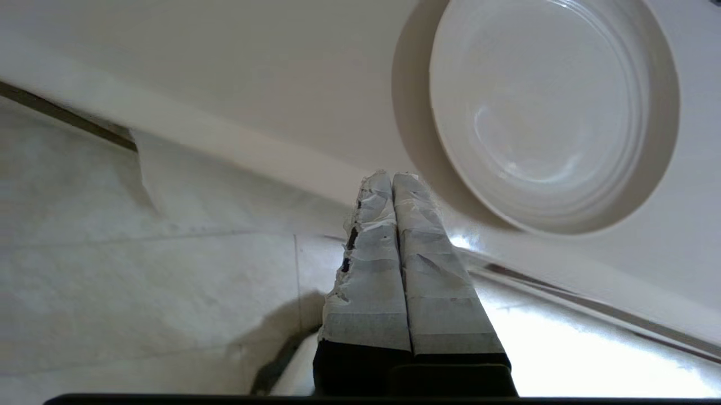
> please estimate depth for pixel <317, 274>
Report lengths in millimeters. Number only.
1134
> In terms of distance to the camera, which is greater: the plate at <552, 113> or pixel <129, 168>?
pixel <129, 168>
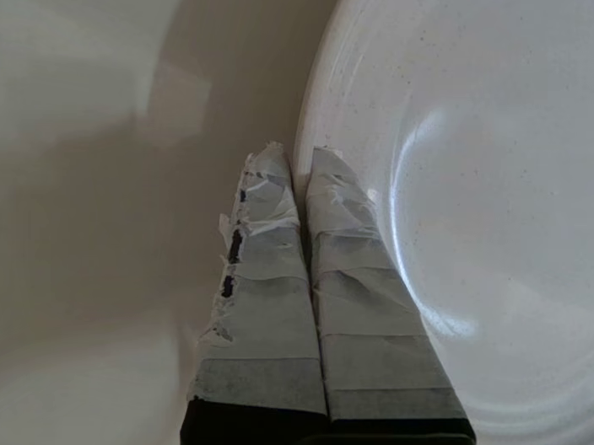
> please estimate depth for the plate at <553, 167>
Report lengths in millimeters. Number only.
181
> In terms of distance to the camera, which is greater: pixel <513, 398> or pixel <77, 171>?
pixel <513, 398>
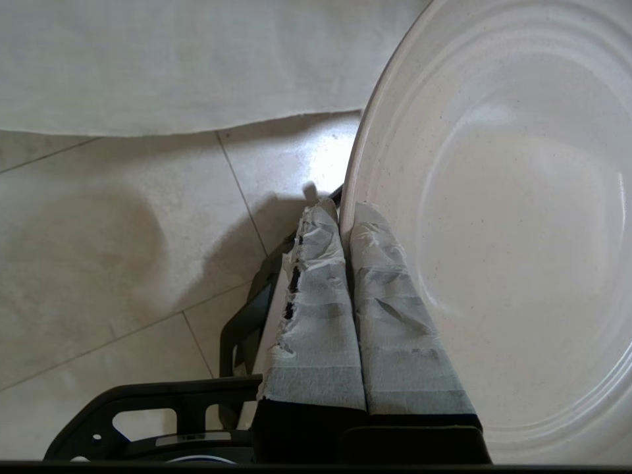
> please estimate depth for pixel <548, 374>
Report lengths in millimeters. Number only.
182
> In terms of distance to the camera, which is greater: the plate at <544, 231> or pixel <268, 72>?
pixel <268, 72>
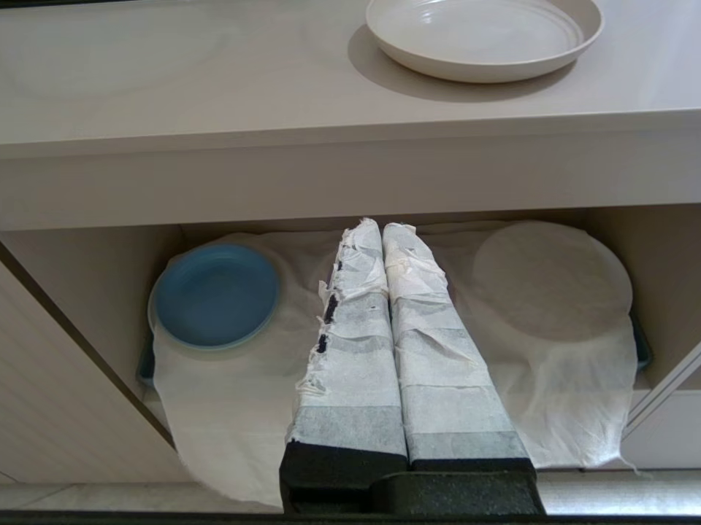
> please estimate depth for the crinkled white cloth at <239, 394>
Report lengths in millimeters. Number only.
705
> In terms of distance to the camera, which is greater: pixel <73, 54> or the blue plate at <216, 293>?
blue plate at <216, 293>
